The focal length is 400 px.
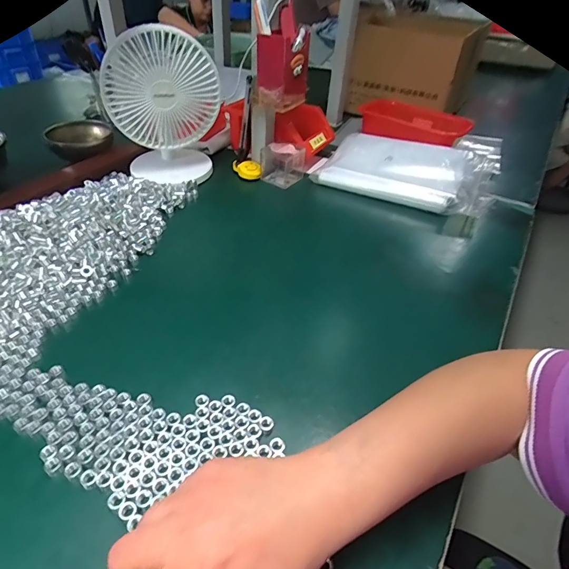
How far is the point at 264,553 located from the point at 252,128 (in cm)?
65.4

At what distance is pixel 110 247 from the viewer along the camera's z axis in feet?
1.670

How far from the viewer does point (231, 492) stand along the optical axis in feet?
0.693

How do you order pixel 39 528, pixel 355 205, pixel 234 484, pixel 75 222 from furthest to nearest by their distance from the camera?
pixel 355 205 > pixel 75 222 > pixel 39 528 > pixel 234 484

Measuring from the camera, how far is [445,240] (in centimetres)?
57.8

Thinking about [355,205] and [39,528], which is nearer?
[39,528]

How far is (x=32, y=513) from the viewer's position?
28.5 centimetres

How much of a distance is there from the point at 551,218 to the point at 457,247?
4.783 ft

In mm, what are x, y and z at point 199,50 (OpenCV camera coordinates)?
(-119, -330, 558)

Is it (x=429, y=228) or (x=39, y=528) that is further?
(x=429, y=228)

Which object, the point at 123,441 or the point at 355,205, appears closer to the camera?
the point at 123,441

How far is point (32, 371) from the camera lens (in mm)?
369

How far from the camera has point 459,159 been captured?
66.4cm

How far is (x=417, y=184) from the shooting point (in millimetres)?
606

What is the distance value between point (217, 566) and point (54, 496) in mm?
179

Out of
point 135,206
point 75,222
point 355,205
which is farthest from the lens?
point 355,205

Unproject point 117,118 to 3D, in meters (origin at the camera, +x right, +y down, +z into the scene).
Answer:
(-0.253, -0.251, 0.599)

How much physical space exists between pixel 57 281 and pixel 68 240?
0.069 metres

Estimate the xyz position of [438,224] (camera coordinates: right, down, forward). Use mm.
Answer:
(241, -95, 622)

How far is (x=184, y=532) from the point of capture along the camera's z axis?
0.638 ft

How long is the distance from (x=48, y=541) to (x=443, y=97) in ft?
3.908

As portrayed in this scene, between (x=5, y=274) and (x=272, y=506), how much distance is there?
400mm

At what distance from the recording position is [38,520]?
282mm
